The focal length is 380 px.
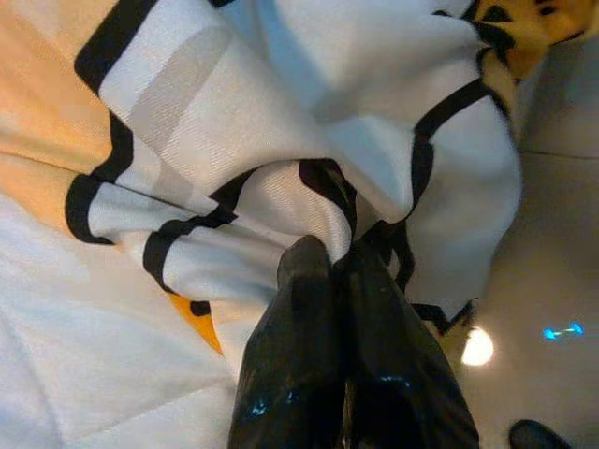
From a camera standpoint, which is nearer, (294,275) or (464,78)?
(294,275)

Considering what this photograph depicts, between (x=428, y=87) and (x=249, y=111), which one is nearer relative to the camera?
(x=249, y=111)

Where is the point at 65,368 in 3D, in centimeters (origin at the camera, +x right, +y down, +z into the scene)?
(-7.3, 4.3, 11.7)

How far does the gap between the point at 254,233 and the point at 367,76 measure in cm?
4.9

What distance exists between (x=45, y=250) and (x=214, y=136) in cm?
7.9

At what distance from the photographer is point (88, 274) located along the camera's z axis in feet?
0.387

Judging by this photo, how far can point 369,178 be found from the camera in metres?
0.091

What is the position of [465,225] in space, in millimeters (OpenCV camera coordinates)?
(48, 0, 114)

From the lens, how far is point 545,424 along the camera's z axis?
524mm

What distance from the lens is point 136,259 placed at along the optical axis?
105mm

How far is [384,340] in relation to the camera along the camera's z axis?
0.207 ft

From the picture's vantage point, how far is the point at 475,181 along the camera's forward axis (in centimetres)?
10.7

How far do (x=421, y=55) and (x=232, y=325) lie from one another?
8.5 cm

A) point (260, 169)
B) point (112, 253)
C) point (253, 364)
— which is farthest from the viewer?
point (112, 253)

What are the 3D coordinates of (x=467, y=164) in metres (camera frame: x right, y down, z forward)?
(0.045, -0.017, 0.105)

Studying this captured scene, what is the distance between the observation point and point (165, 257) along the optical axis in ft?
0.331

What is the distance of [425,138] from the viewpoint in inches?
3.97

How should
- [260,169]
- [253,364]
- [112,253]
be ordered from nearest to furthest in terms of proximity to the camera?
[253,364] < [260,169] < [112,253]

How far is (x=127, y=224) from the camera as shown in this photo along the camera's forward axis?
0.102 meters

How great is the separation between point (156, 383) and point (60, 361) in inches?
1.18

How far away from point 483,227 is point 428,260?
1.9cm

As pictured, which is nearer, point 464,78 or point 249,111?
point 249,111
